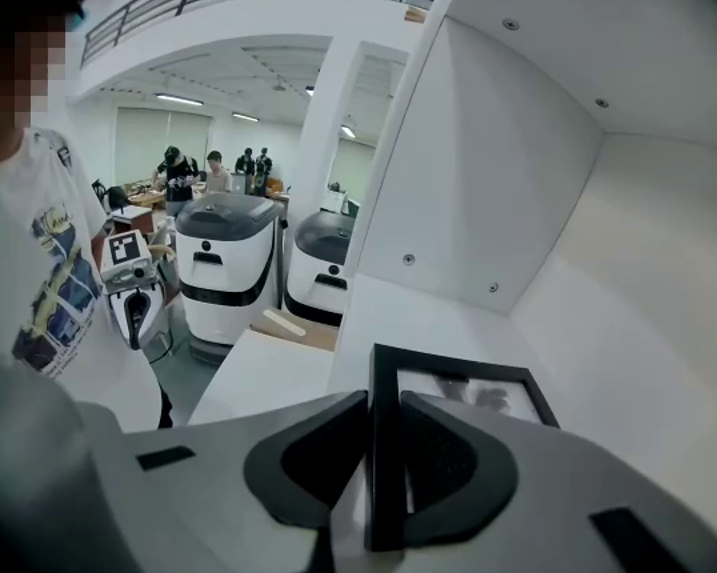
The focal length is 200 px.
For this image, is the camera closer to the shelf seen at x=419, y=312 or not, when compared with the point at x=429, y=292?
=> yes
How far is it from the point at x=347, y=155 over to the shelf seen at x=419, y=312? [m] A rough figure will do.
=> roughly 5.76 meters
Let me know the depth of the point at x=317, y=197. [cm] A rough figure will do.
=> roughly 159 centimeters
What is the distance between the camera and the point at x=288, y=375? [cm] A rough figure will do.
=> roughly 63 centimeters
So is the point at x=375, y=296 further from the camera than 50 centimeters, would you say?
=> no
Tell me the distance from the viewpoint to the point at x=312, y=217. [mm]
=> roughly 1147 millimeters
